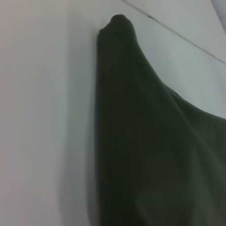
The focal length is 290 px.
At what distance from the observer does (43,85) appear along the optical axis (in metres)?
0.212

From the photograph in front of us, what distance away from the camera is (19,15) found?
0.225m

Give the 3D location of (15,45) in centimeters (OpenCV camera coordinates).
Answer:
(-7.0, -4.9, 20.8)

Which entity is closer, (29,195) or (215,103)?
(29,195)

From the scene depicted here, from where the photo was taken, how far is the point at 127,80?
0.250 metres

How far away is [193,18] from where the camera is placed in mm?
629

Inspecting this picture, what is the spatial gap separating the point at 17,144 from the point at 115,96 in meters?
0.098

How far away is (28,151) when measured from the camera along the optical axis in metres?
0.178

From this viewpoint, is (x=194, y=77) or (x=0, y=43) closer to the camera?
(x=0, y=43)

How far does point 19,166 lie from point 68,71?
9.7cm

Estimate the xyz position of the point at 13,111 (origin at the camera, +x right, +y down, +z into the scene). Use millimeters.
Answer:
(-63, -1, 183)

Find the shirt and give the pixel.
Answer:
(165,156)

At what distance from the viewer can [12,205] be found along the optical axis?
0.515ft

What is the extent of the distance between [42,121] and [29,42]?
6.6cm

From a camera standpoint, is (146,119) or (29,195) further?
(146,119)

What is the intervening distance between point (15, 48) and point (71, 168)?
95 millimetres

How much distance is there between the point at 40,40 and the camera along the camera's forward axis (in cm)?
23.0

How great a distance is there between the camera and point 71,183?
192mm
